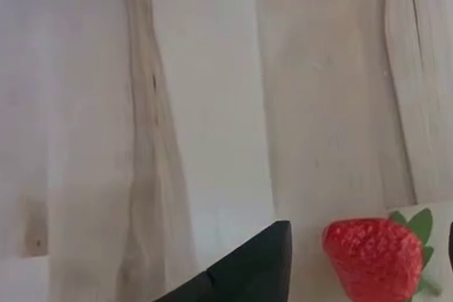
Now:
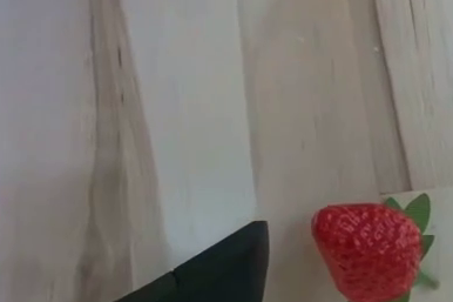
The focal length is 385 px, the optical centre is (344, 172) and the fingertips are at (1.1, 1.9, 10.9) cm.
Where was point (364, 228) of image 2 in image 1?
[369, 241]
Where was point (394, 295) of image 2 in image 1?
[397, 301]
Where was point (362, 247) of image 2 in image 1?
[367, 258]
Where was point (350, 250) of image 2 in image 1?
[356, 261]
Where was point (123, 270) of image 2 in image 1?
[158, 273]
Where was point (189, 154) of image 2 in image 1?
[215, 169]
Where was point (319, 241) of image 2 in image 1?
[329, 252]
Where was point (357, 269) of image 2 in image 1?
[363, 278]
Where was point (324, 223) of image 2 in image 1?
[333, 237]
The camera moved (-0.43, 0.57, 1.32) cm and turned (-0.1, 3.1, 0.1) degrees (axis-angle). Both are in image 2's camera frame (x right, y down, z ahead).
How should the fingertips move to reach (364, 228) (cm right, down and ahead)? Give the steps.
Same point in image 1: (369, 241)
Lens distortion: small
With the camera's turn undone = (369, 241) rotated by (0.1, -3.1, -0.1) degrees = (348, 240)
Disparity in x = 348 - 364 = -16 px
Pixels from centre = 348 - 344 = 4 px
Depth = (focal length * move right - pixels from centre * move ahead) / disparity = (385 * (-0.43) - 4 * 1.32) / (-16) = (-165.55 - 5.28) / (-16) = -170.83 / (-16) = 10.7 cm
Right of the camera = (x - centre x) * depth / focal length = (364 - 344) * 10.7 / 385 = 0.6 cm
Down from the camera = (y - centre y) * depth / focal length = (228 - 172) * 10.7 / 385 = 1.6 cm
From the fingertips = (right, down, depth) - fingertips = (0.6, 1.6, 10.7) - (1.1, 1.9, 10.9) = (-0.5, -0.3, -0.2) cm
Between the fingers? yes
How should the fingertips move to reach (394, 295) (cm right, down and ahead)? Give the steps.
Same point in image 1: (397, 301)
Lens distortion: small
With the camera's turn undone = (397, 301) rotated by (0.1, -3.1, -0.1) degrees = (376, 299)
Disparity in x = 376 - 394 = -18 px
Pixels from centre = 376 - 344 = 32 px
Depth = (focal length * move right - pixels from centre * move ahead) / disparity = (385 * (-0.43) - 32 * 1.32) / (-18) = (-165.55 - 42.24) / (-18) = -207.79 / (-18) = 11.5 cm
Right of the camera = (x - centre x) * depth / focal length = (394 - 344) * 11.5 / 385 = 1.5 cm
Down from the camera = (y - centre y) * depth / focal length = (295 - 172) * 11.5 / 385 = 3.7 cm
From the fingertips = (right, down, depth) - fingertips = (1.5, 3.7, 11.5) - (1.1, 1.9, 10.9) = (0.4, 1.8, 0.6) cm
Between the fingers? no
